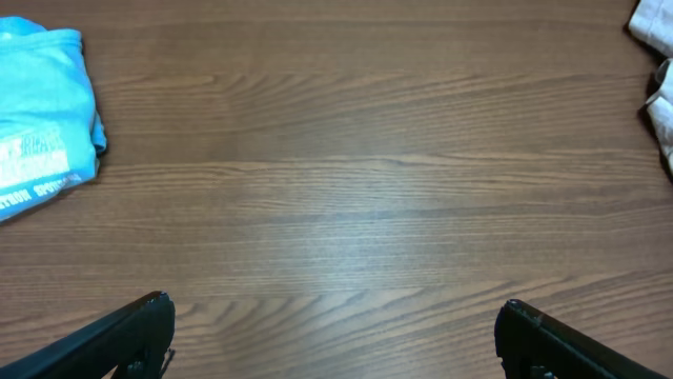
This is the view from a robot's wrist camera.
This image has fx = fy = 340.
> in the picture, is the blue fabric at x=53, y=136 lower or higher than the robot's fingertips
higher
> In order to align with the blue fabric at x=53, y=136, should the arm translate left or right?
left
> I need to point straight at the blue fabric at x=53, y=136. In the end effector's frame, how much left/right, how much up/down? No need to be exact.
296 mm left, 32 mm down
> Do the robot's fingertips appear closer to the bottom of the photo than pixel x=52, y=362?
no
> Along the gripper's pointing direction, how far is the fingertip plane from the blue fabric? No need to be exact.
268 mm
